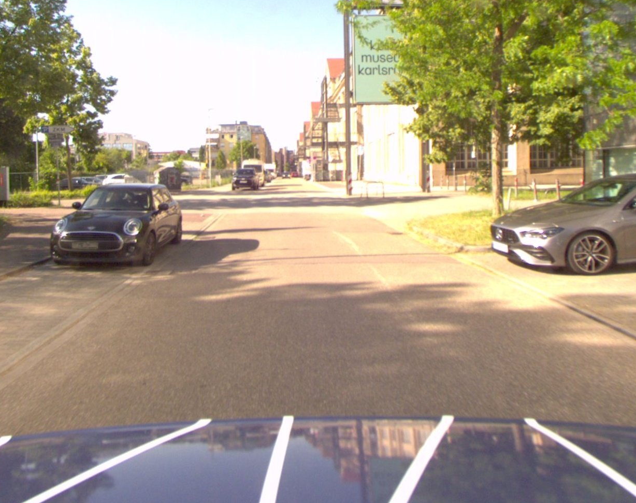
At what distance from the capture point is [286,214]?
1787cm

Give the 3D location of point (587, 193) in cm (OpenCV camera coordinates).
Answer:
(461, -104, 841)

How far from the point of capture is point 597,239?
706 cm

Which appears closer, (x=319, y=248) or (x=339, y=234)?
(x=319, y=248)

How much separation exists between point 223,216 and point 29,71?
35.1ft

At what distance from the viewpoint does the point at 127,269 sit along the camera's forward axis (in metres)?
7.88

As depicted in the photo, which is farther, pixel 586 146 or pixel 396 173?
pixel 396 173

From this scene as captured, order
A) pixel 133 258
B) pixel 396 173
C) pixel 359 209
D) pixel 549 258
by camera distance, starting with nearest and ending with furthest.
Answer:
pixel 549 258 < pixel 133 258 < pixel 359 209 < pixel 396 173

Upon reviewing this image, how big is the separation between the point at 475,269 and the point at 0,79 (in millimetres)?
20919

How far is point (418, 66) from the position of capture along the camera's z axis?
1234 centimetres

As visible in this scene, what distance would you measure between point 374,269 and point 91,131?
84.7 ft

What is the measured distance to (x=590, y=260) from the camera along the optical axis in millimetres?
7144

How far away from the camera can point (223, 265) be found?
8902 millimetres

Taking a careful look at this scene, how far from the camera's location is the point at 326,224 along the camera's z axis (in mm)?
14802

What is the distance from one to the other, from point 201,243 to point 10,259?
437cm

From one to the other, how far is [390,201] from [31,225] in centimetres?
1516

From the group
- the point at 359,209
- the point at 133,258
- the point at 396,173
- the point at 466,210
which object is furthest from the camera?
the point at 396,173

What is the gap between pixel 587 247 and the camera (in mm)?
7002

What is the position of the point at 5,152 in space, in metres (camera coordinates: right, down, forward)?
(-40.69, -12.74, 57.34)

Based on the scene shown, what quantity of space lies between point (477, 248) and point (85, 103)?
2520cm

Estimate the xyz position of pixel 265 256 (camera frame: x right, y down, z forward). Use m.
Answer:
(-1.13, 0.07, 9.78)

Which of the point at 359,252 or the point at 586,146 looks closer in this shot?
the point at 586,146

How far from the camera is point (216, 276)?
315 inches
